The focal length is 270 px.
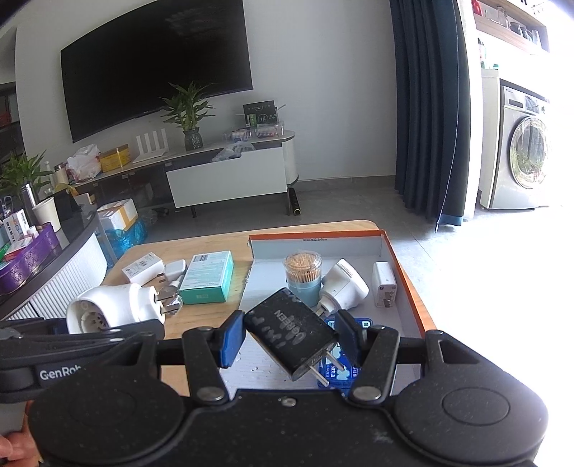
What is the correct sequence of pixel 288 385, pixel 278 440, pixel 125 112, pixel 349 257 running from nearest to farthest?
pixel 278 440 < pixel 288 385 < pixel 349 257 < pixel 125 112

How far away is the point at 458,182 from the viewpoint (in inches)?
40.43

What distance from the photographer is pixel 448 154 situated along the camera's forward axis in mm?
965

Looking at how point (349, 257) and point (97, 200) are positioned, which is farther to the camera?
point (97, 200)

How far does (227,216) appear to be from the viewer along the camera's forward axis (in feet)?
5.06

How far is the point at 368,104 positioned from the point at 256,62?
72.2 centimetres

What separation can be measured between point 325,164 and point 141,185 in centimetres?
115.4

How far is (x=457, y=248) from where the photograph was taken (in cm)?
104.8

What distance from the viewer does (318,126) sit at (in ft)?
4.97

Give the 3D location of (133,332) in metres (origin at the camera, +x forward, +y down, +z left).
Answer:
(0.133, 0.047, 0.091)

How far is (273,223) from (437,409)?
1.38 m

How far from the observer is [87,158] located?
1254 mm

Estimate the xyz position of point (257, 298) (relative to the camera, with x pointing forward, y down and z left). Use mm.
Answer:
(377, 67, 45)

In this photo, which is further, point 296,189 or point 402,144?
point 296,189

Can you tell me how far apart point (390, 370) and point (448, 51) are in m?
1.28

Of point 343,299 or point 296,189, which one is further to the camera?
point 296,189

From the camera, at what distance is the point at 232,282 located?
0.42 meters

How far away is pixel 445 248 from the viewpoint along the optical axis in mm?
1060

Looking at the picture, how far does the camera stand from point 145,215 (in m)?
1.49

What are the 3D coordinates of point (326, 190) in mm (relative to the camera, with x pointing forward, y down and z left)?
(1730, -406, -250)

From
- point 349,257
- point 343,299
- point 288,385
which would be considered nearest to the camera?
point 288,385

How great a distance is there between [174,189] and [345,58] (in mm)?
1233

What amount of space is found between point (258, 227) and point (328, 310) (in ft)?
3.67
